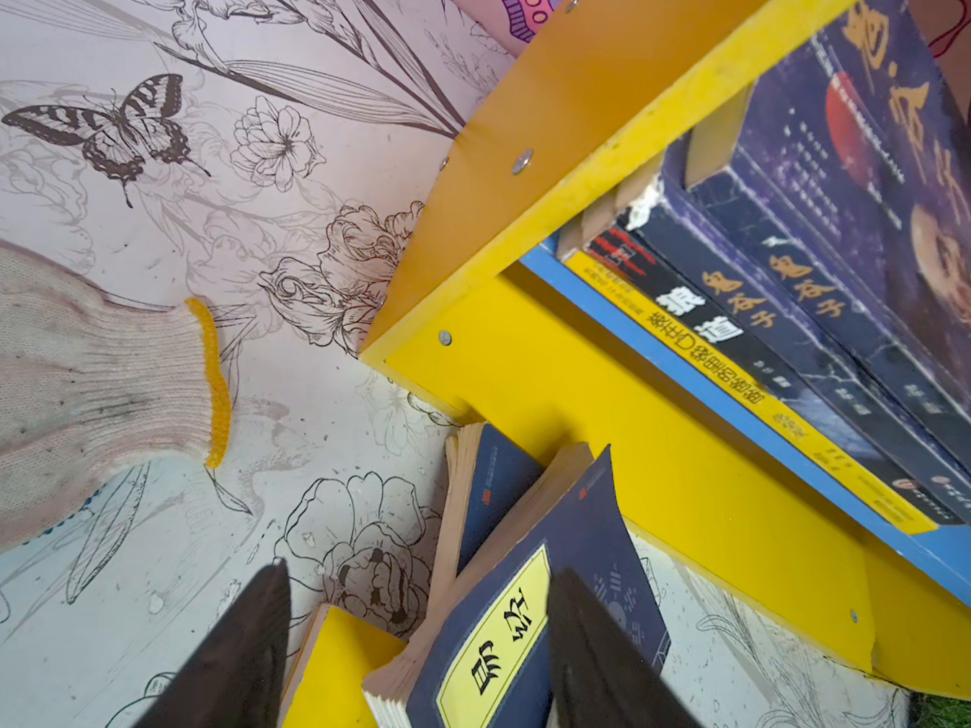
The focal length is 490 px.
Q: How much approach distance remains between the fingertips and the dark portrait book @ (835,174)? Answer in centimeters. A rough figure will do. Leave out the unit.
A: 9
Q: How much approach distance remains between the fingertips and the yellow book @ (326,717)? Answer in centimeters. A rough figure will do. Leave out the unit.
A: 5
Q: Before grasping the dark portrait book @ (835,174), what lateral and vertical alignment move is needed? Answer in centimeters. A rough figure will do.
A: right: 13 / up: 6
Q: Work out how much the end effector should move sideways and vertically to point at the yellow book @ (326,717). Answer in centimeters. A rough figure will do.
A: left: 4 / down: 14
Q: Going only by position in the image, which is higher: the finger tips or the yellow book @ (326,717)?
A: the finger tips
